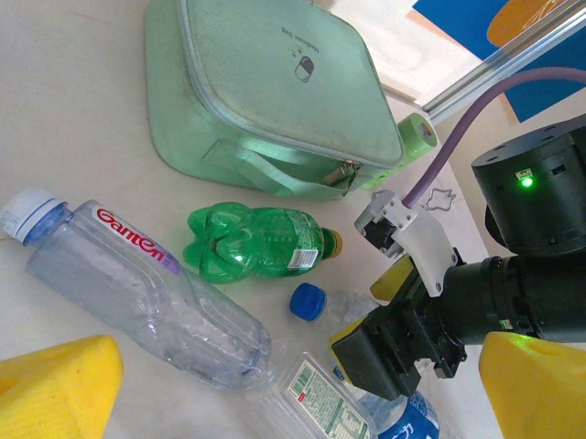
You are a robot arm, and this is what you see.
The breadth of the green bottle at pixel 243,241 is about 5 cm.
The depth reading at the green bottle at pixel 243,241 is 26 cm.
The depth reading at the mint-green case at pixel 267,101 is 29 cm.
